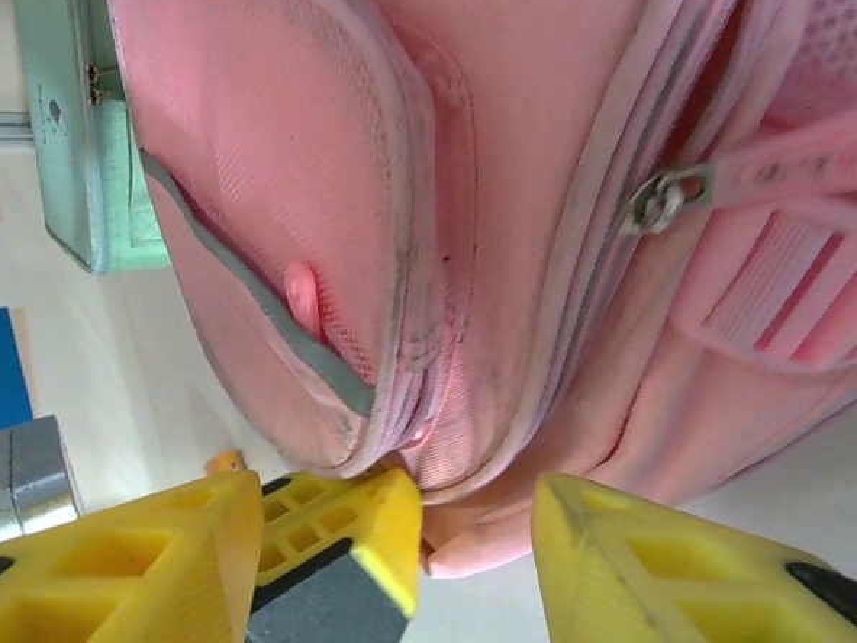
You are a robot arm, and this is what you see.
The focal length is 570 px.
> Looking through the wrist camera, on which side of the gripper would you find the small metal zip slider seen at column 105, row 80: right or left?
Left
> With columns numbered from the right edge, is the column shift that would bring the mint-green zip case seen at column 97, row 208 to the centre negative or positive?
Negative
